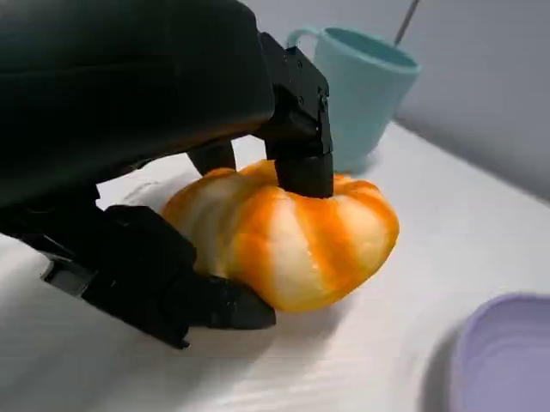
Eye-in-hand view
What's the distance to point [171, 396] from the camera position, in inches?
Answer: Point [171, 396] sits about 5.3in away.
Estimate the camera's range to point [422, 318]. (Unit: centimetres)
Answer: Looks like 19.4cm.
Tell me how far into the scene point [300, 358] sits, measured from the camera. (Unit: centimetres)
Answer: It's about 15.9cm away.
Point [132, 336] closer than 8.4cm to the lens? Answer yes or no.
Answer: No
